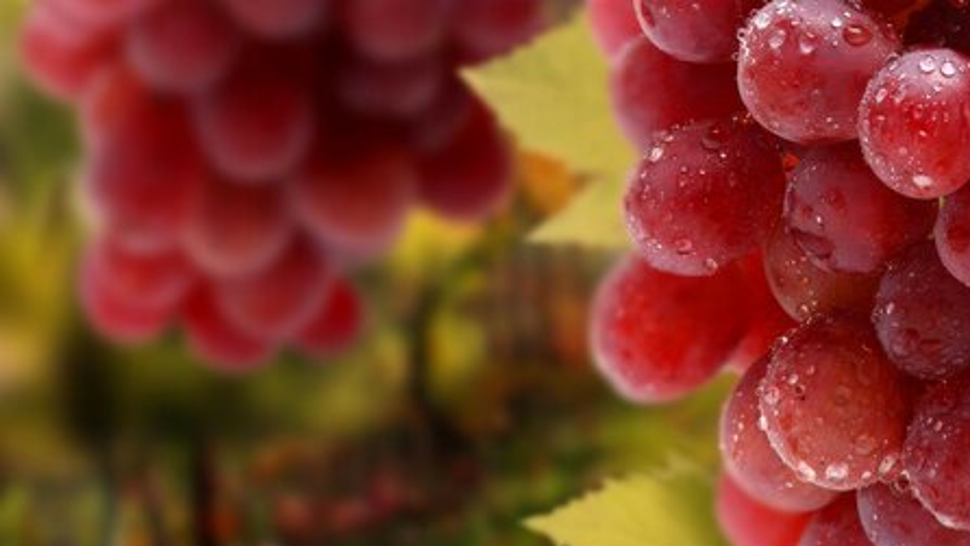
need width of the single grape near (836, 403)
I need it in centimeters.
2.2 centimeters
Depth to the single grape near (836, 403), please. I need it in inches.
11.0 inches
